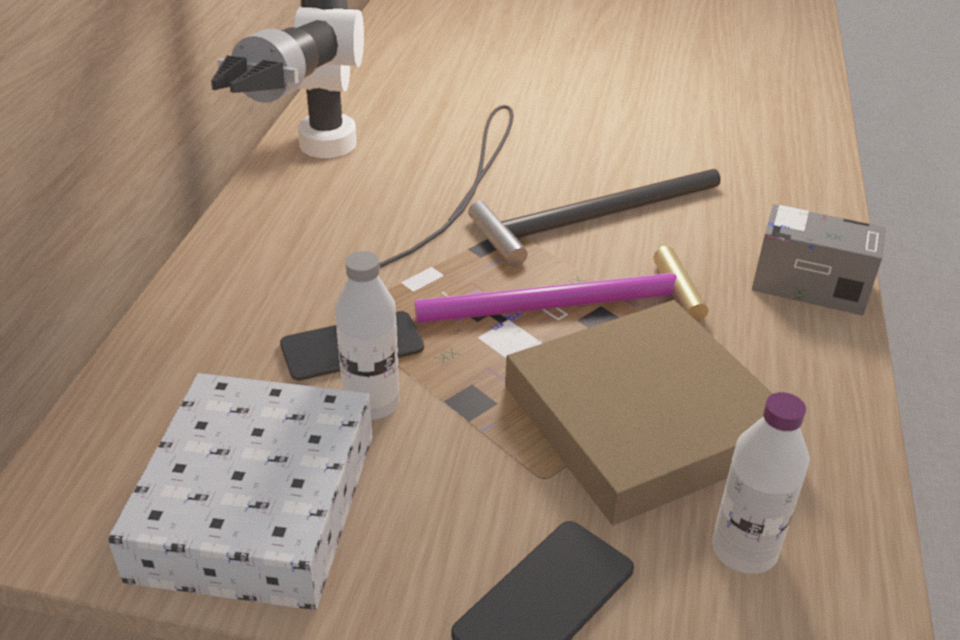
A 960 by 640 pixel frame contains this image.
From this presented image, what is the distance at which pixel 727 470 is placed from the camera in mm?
927

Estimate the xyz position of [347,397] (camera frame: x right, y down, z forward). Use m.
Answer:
(-0.121, 0.071, 0.926)

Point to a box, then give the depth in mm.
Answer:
(638, 407), 944 mm

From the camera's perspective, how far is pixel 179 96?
4.239 ft

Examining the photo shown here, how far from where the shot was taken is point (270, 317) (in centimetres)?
110.8

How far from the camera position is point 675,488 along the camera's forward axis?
2.960 feet

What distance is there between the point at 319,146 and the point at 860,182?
2.384 ft

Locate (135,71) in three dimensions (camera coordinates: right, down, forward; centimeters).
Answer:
(-40.1, -29.0, 117.7)

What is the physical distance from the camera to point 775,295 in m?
1.154

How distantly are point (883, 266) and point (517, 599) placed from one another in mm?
1756

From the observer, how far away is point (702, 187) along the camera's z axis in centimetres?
131.0

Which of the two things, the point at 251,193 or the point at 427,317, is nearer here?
the point at 427,317

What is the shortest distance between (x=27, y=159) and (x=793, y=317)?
2.696 ft

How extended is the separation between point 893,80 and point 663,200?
6.865ft

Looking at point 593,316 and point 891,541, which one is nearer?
point 891,541

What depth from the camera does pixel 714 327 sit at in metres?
1.109

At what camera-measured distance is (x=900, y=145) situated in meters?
2.732

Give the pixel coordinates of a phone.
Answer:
(549, 590)
